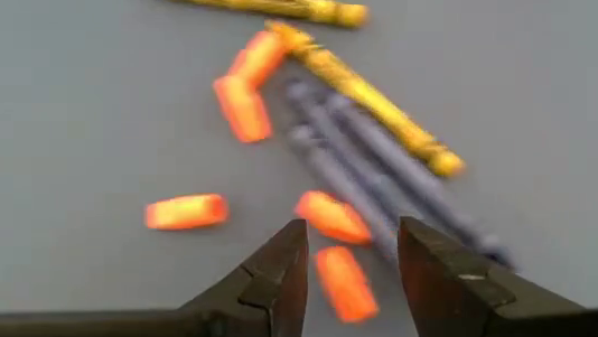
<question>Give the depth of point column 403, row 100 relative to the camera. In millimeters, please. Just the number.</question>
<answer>142</answer>
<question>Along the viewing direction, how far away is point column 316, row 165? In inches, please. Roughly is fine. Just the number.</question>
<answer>5</answer>
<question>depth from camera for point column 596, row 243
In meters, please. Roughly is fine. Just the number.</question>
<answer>0.13</answer>
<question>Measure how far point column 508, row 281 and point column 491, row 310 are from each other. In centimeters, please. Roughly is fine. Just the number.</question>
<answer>1</answer>
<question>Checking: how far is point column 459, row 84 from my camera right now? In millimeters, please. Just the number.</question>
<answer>144</answer>
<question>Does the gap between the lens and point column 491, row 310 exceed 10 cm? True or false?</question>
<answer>False</answer>
